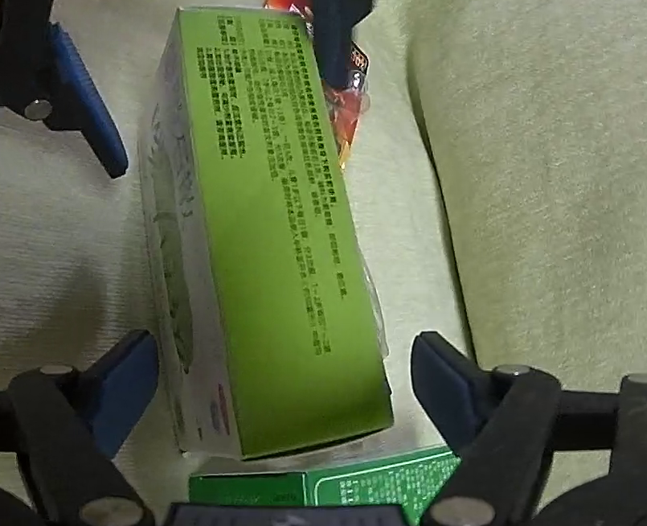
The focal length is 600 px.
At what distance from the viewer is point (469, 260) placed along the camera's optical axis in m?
0.36

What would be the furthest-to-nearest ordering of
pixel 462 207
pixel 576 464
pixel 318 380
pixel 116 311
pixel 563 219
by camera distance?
pixel 462 207
pixel 563 219
pixel 576 464
pixel 116 311
pixel 318 380

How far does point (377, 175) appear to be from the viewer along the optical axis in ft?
1.14

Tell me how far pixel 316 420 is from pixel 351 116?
0.768 feet

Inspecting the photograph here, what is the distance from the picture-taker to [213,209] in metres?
0.12

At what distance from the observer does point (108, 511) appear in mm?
59

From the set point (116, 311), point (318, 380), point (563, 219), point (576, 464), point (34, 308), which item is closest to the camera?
point (318, 380)

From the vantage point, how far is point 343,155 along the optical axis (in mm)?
317

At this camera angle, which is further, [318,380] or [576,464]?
[576,464]

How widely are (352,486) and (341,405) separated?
0.210 feet

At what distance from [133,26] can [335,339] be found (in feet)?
0.58

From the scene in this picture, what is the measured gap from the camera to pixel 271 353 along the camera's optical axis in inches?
4.74

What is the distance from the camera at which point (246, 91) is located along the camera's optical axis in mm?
134

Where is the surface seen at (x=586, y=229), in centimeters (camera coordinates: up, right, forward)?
(1.5, 14.3, 30.3)

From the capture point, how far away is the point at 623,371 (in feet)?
0.92

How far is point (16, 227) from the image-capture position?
0.17 m

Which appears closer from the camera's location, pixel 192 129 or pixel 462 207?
pixel 192 129

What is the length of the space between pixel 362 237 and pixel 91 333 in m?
0.17

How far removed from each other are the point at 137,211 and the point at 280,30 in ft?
0.32

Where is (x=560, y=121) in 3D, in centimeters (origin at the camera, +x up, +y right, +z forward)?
(7.9, 13.9, 32.1)

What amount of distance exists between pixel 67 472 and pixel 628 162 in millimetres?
309

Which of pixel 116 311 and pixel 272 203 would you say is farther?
pixel 116 311

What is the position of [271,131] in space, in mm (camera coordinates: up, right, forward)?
(30, -12, 133)
